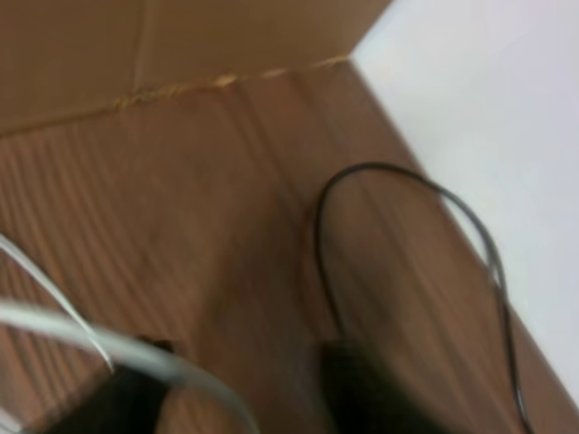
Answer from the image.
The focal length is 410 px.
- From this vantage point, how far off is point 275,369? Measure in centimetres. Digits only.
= 26.7
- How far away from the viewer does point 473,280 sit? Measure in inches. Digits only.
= 14.7
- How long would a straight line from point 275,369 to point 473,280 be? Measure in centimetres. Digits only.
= 20.4
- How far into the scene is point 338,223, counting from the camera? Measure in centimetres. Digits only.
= 33.4
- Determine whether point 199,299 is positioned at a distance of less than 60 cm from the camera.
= yes
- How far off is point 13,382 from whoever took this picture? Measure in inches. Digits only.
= 7.9
